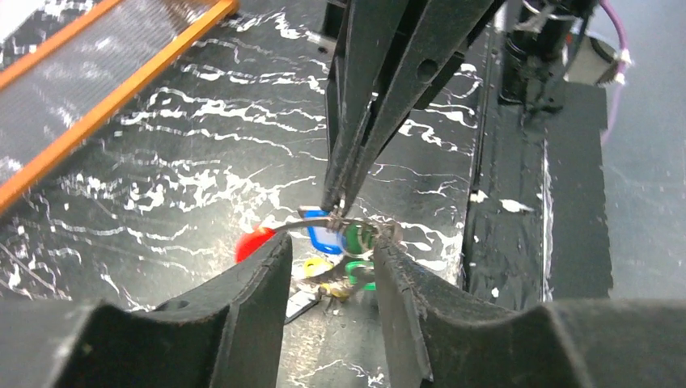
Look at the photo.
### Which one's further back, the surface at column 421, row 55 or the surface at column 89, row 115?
the surface at column 89, row 115

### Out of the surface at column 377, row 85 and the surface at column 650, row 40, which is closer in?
the surface at column 377, row 85

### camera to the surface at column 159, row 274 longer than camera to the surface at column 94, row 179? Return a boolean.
false

